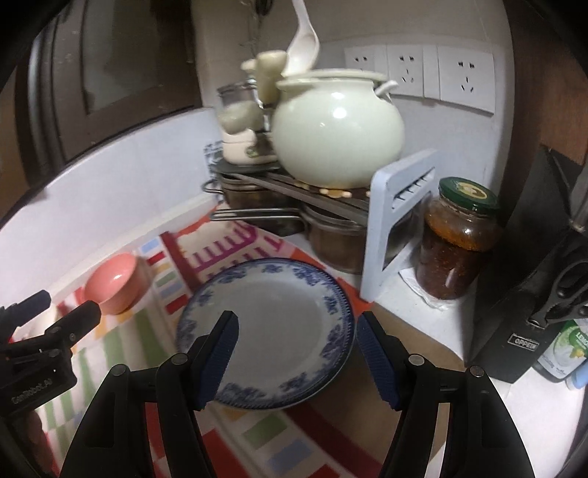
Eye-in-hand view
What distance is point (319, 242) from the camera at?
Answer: About 297 millimetres
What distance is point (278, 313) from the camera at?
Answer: About 257 millimetres
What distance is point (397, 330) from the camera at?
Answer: About 224 millimetres
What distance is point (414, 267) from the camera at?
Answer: About 287 millimetres
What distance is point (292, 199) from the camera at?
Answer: About 335 millimetres
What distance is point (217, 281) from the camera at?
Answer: About 295 millimetres
